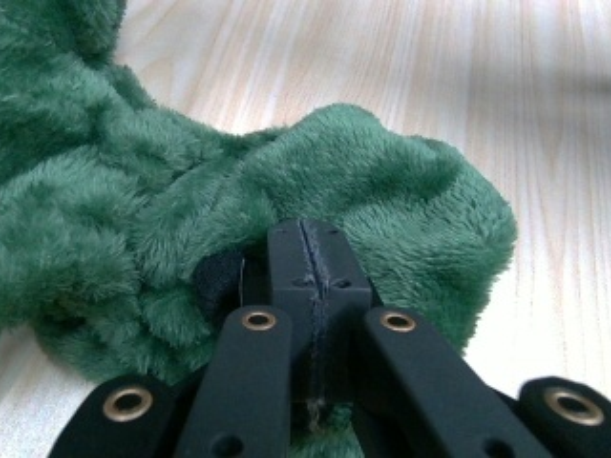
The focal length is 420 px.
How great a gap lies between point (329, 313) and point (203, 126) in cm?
7.2

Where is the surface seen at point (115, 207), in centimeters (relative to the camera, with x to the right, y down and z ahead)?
(-4.6, -0.5, 9.6)

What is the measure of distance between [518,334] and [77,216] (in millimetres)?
141

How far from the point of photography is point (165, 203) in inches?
4.15

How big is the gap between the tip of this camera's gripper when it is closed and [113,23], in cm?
9.0

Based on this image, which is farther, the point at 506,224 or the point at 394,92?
the point at 394,92

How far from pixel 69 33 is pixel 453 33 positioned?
0.630 feet

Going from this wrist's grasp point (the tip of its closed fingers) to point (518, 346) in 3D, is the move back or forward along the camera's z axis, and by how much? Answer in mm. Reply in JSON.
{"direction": "forward", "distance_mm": 31}

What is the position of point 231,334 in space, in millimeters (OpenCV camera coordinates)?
(-12, 17, 66)

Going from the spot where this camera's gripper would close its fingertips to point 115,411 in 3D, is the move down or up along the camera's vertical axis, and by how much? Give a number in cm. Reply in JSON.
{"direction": "down", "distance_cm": 1.7}

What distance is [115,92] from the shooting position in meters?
0.12

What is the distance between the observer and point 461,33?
0.23 meters

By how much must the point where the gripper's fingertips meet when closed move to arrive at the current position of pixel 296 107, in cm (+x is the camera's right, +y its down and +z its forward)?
(-0.2, -5.9, 6.1)

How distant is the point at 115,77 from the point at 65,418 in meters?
0.10

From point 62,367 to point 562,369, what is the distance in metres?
0.16

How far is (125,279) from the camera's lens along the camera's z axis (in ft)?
0.32

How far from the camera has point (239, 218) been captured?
9.7cm

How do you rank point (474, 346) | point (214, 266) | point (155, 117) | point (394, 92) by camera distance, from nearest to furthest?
point (214, 266), point (155, 117), point (474, 346), point (394, 92)

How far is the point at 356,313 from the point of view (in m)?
0.08

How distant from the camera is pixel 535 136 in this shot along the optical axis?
199mm

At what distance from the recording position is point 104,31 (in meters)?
0.12

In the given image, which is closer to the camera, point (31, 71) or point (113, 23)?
point (31, 71)

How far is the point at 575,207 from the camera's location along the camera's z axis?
18.2cm

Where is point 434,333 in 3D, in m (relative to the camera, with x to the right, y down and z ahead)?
(0.021, 0.017, 0.070)

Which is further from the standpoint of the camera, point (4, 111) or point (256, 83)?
point (256, 83)

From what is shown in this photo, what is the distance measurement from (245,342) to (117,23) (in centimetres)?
11.7

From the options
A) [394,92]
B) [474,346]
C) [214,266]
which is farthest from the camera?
[394,92]
